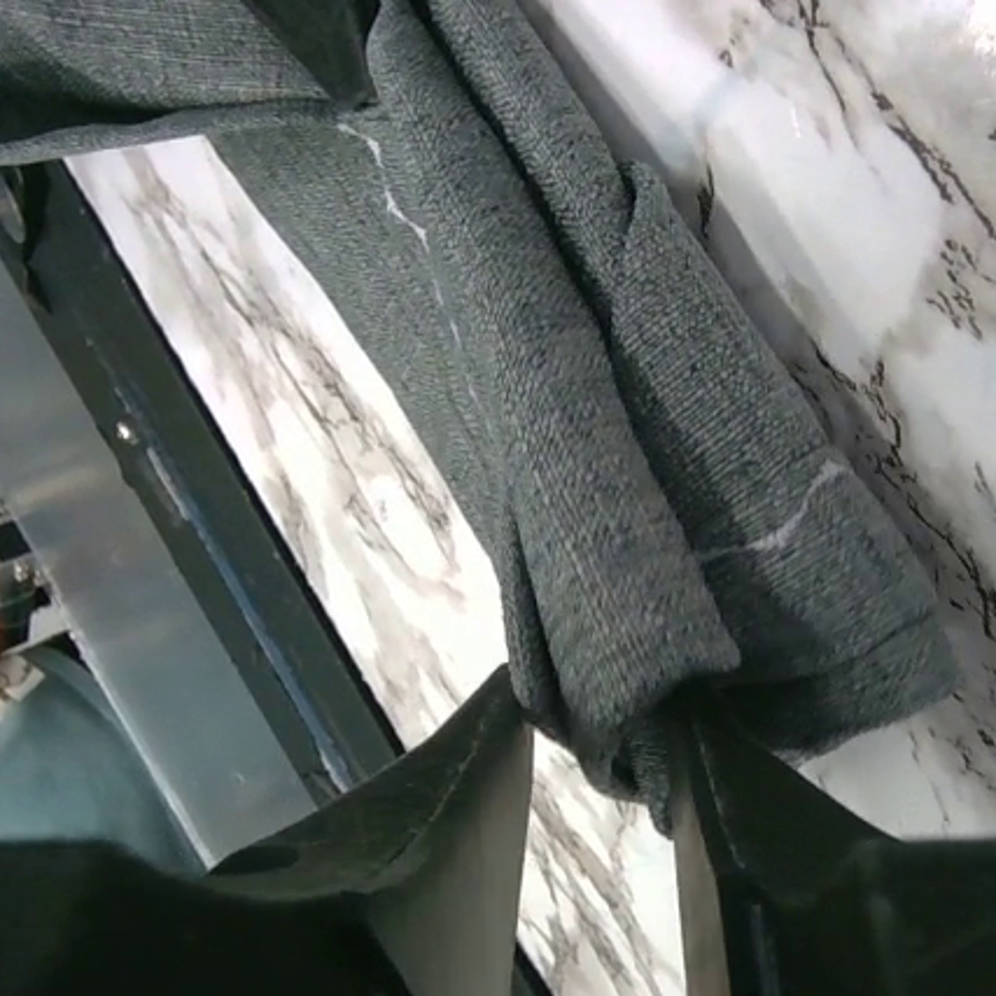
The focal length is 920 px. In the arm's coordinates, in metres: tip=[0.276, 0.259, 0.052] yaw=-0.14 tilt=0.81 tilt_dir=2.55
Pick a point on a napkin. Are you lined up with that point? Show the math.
Napkin: pixel (607, 421)
Where the gripper would land if lowered straight down: (743, 589)
Offset right in the picture ≈ -0.004 m
Offset up in the picture ≈ 0.043 m
Picture right, in the arm's axes = (cos(yaw), sin(yaw)) = (cos(-0.14), sin(-0.14)) = (0.990, -0.140)
Picture up, in the arm's axes = (-sin(yaw), cos(yaw)) = (0.140, 0.990)
Move = offset right · picture right + offset up · picture up = -0.004 · (0.990, -0.140) + 0.043 · (0.140, 0.990) = (0.002, 0.043) m
Target = tip + move = (0.276, 0.259) + (0.002, 0.043) = (0.278, 0.302) m
Length of the move = √(0.002² + 0.043²) = 0.043 m
Lined up (within 0.02 m)? 0.043 ≥ 0.02, so no
